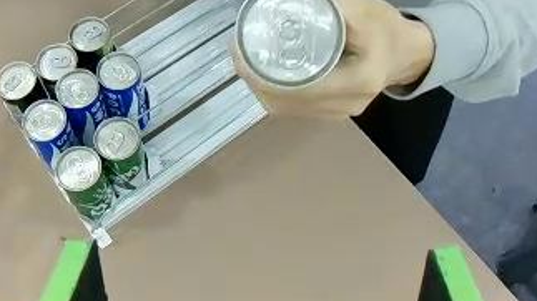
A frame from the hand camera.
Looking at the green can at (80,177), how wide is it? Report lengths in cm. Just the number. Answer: 4.8
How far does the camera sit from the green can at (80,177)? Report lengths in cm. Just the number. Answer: 62.1
